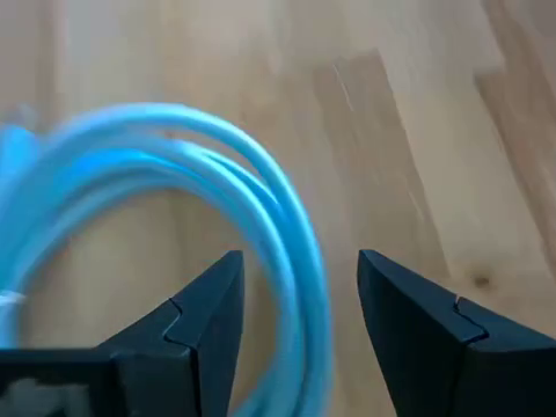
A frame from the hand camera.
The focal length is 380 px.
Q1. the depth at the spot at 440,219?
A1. 134 mm

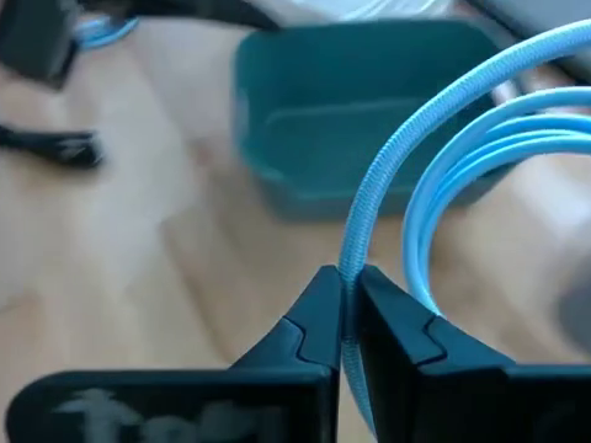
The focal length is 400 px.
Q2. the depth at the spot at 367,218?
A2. 97 mm

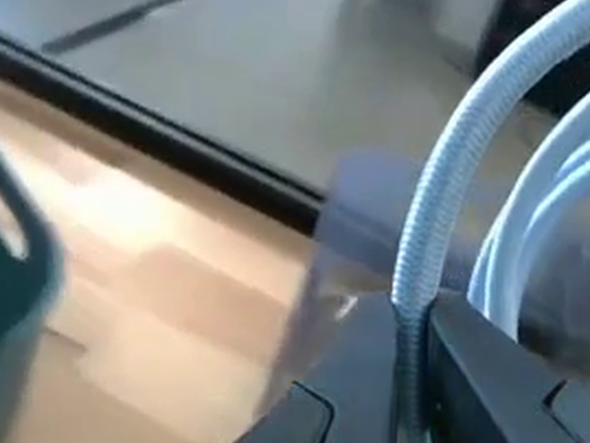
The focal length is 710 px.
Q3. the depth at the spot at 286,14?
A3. 2627 mm

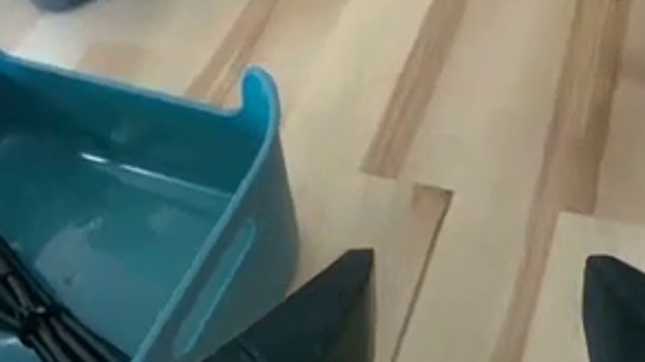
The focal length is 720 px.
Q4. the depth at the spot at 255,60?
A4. 367 mm

